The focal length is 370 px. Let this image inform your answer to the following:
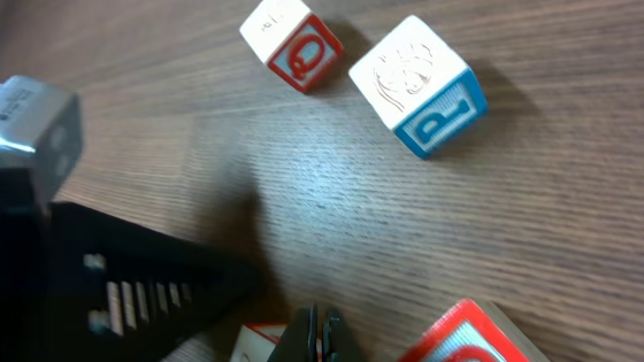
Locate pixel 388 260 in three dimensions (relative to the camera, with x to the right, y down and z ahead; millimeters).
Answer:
(24, 29, 137)

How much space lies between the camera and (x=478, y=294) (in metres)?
0.118

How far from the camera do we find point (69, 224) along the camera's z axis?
0.126 m

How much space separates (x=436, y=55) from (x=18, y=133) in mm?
151

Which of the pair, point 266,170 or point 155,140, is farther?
point 155,140

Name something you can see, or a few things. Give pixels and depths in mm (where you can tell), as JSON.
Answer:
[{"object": "red-letter cube", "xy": [485, 355], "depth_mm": 87}, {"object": "pale cube", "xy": [255, 356]}]

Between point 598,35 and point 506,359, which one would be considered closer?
point 506,359

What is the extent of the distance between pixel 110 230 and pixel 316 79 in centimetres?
11.0

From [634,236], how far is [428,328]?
0.211 feet

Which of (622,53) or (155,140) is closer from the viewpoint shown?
(622,53)

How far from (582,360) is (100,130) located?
32.7 cm

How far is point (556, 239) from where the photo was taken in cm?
11.1

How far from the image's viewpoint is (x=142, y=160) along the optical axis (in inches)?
9.76

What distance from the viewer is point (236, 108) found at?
0.683ft

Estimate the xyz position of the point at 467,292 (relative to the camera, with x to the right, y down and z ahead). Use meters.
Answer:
(0.047, 0.036, 0.120)

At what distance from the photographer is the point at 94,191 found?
0.895 feet

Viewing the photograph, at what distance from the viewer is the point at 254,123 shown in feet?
0.644

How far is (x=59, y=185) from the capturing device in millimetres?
164
